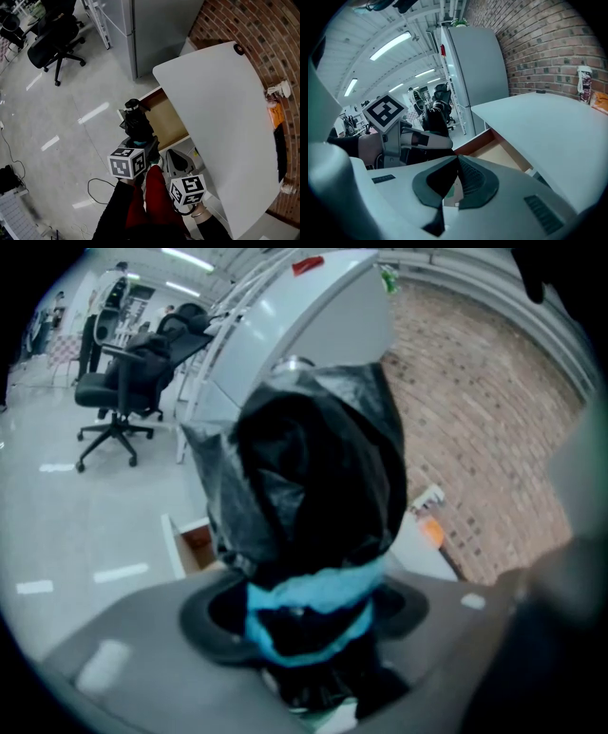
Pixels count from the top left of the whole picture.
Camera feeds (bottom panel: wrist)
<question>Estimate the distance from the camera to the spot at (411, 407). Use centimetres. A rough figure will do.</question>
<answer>58</answer>
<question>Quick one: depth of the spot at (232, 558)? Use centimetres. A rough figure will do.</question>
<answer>7</answer>
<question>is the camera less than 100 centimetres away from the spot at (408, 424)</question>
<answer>yes</answer>
